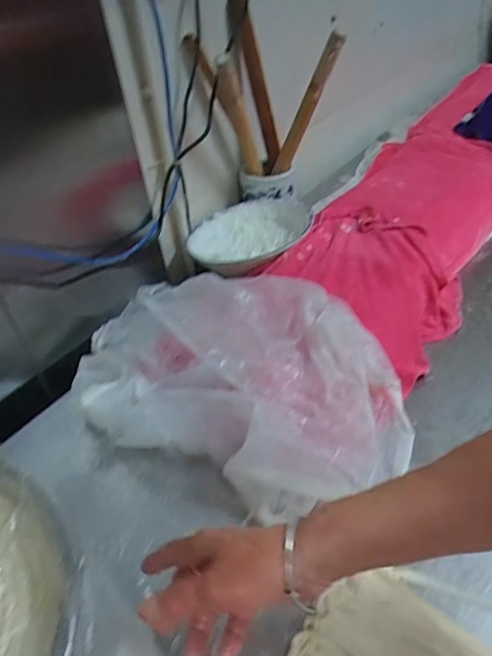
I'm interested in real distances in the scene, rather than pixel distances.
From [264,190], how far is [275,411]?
1.624 feet

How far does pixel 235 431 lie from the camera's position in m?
0.57

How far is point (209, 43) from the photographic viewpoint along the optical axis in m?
0.74

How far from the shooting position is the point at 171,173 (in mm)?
775

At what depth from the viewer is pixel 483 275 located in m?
0.82

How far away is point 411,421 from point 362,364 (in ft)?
0.33

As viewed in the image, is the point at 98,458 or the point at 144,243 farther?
the point at 144,243

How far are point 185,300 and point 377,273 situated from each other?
27.3 centimetres

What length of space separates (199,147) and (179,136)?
7.9 centimetres

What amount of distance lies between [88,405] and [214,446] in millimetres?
165

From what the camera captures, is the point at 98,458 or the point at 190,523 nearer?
the point at 190,523

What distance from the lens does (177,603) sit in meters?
0.35

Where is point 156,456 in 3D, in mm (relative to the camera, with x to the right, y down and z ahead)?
(-107, 154, 615)

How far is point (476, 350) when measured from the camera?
2.324 feet

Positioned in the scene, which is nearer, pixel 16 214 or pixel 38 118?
pixel 38 118

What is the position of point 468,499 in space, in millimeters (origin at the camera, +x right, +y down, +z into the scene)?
(141, 108, 326)

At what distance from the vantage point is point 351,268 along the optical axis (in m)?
0.70

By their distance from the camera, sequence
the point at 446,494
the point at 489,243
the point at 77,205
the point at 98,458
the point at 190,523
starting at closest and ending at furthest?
the point at 446,494
the point at 190,523
the point at 98,458
the point at 77,205
the point at 489,243

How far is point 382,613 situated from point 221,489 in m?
0.20

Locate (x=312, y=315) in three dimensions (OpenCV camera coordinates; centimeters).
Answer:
(7.9, -1.4, 60.8)

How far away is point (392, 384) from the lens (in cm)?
62.8

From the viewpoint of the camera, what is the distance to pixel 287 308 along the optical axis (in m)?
0.62

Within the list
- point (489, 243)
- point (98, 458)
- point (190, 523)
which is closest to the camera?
point (190, 523)
